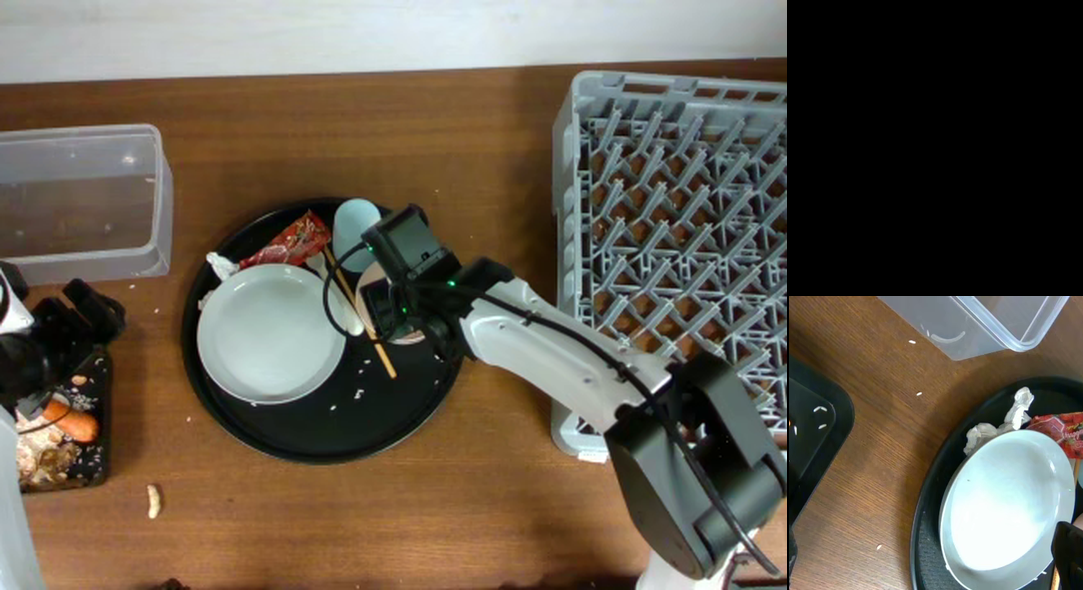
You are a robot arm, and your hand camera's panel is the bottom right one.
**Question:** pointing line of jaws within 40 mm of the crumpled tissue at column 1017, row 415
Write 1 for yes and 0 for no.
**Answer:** 0

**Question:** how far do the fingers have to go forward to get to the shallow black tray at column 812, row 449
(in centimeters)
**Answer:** 12.9 cm

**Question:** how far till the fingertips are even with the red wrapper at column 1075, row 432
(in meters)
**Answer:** 0.226 m

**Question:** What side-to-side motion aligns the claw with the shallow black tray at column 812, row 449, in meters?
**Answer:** 0.095 m to the left

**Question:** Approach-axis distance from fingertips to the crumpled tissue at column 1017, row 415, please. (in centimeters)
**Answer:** 18.9 cm

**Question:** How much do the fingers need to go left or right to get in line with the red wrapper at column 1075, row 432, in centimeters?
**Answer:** 18.3 cm to the right

